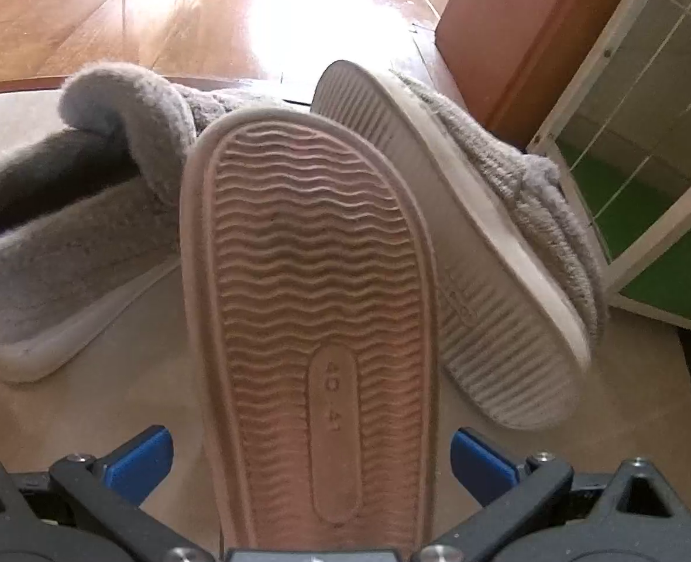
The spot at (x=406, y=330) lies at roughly 17.0 centimetres from the camera.
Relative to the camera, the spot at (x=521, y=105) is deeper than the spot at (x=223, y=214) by 22.9 centimetres.
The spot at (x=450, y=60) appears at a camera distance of 49.3 centimetres.
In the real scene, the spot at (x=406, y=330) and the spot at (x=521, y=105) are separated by 31.5 centimetres, point to point.
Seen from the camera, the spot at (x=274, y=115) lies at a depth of 15.5 centimetres.
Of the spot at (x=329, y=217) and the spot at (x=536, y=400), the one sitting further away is the spot at (x=536, y=400).
